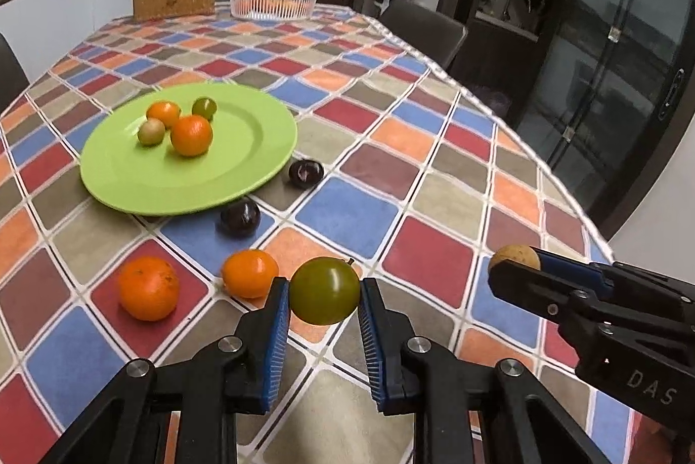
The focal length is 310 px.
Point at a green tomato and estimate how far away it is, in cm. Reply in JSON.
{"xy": [326, 287], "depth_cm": 11.3}
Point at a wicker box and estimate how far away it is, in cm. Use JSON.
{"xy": [171, 1], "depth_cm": 66.0}
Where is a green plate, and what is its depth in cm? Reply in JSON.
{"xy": [131, 177], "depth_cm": 23.4}
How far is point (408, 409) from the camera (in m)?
0.066
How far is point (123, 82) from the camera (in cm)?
37.6
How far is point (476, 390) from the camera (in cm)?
6.3
